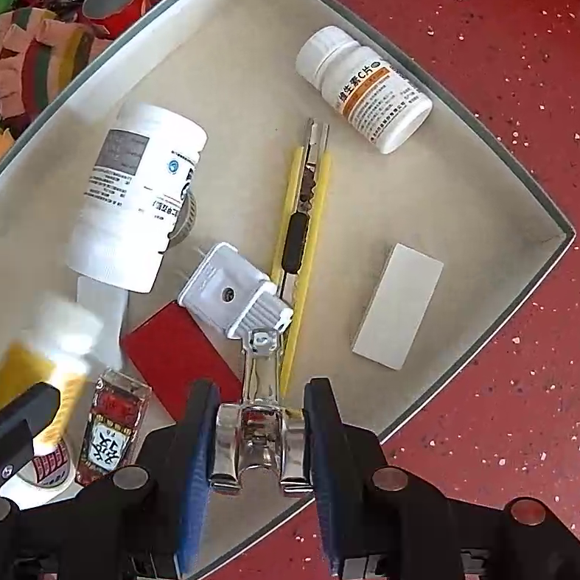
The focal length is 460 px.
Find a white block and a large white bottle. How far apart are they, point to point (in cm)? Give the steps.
White block: at (398, 306), depth ≈ 18.5 cm
Large white bottle: at (140, 192), depth ≈ 16.0 cm
Gap in the image plane ≈ 11.1 cm
Depth gap = 18.5 - 16.0 = 2.5 cm
Straight-line distance = √(gap in the image plane² + depth gap²) = √(11.1² + 2.5²) = 11.4 cm
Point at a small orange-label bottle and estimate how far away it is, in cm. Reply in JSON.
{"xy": [365, 89], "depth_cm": 17.1}
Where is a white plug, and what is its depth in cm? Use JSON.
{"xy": [232, 292], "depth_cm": 18.3}
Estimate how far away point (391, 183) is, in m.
0.197
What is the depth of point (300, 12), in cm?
19.9
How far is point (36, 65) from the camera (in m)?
0.374
